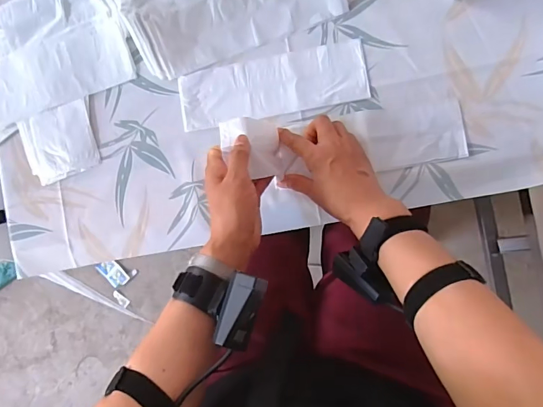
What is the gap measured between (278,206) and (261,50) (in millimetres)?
214

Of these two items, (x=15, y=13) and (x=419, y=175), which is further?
(x=15, y=13)

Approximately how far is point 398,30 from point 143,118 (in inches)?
14.30

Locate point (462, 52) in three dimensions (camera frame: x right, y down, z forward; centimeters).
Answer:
(24.9, -19.7, 55.0)

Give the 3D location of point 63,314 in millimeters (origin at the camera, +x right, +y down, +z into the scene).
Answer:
(-571, 306, 1117)

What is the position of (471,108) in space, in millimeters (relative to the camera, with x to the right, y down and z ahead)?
(258, -122, 542)

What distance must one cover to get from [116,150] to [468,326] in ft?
1.565

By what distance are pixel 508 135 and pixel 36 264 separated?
65.6cm

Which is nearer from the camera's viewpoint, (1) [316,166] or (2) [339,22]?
(1) [316,166]

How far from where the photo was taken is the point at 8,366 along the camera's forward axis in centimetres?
112.2

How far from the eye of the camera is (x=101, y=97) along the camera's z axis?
580mm

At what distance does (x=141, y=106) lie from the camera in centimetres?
57.6

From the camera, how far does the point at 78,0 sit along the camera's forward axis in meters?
0.588

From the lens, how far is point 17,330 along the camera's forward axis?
113.0cm

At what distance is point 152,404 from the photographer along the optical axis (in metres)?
0.364

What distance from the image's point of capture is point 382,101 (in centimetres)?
55.1

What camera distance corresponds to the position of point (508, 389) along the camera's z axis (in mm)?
291

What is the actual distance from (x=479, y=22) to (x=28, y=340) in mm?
1268

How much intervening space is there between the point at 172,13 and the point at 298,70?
0.589 feet

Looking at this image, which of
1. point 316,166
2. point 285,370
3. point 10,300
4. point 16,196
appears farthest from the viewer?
point 10,300

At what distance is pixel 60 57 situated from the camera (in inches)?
22.86

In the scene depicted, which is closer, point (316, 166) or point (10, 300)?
point (316, 166)

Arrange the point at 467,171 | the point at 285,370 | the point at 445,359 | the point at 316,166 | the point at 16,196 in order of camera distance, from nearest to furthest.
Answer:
the point at 445,359 < the point at 285,370 < the point at 316,166 < the point at 467,171 < the point at 16,196
